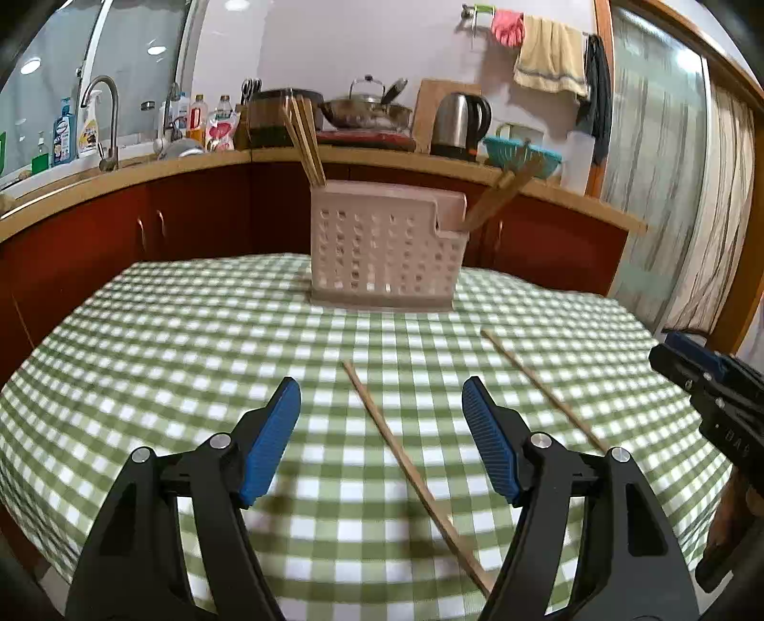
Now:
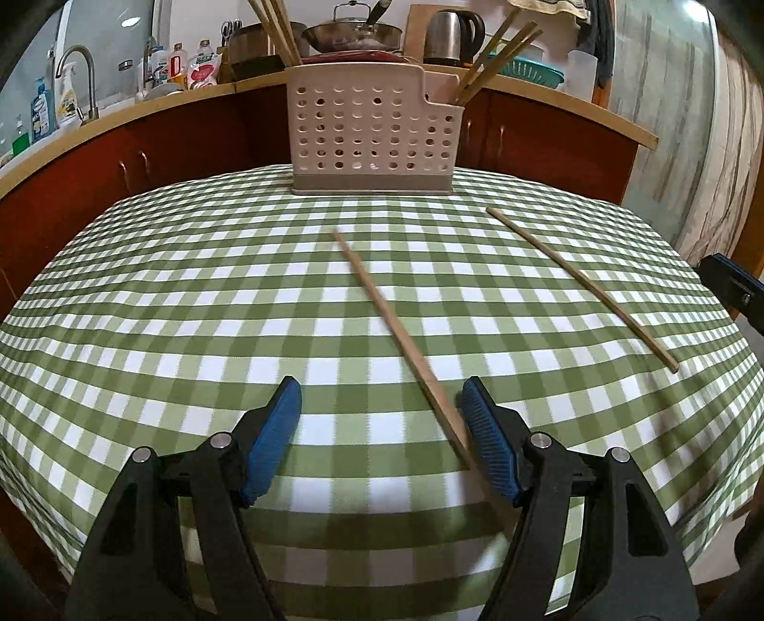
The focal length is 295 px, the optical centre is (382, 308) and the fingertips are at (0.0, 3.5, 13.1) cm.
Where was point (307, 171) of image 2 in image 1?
[325, 286]
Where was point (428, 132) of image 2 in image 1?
[435, 259]
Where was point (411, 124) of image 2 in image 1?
[421, 252]
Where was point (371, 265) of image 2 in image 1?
[383, 398]
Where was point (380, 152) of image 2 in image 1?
[392, 276]
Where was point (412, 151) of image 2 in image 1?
[419, 276]
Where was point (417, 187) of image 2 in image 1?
[421, 306]
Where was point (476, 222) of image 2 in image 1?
[471, 347]
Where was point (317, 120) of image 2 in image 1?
[337, 242]
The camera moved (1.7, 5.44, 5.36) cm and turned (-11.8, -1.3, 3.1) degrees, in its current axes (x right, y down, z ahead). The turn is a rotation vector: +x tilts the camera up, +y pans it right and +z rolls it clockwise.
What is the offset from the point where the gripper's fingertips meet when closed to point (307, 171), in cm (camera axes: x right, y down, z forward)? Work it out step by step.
Same point in image 1: (325, 286)
Lens distortion: too large to triangulate
Depth by eye: about 28.6 cm
Right of the camera: about -8.1 cm
Down from the camera: about -14.8 cm
Offset = (right, down, depth) - fingertips = (-8.1, -14.8, 28.6) - (0.0, 3.5, 13.1) = (-8.1, -18.3, 15.5) cm
Between the fingers? no
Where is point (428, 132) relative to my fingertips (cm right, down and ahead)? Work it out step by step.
Same point in image 1: (435, 259)
Lens distortion: too large to triangulate
Depth by eye: about 26.3 cm
Right of the camera: about 4.7 cm
Down from the camera: about -18.1 cm
Offset = (right, down, depth) - fingertips = (4.7, -18.1, 26.3) - (0.0, 3.5, 13.1) = (4.7, -21.6, 13.2) cm
Between the fingers? no
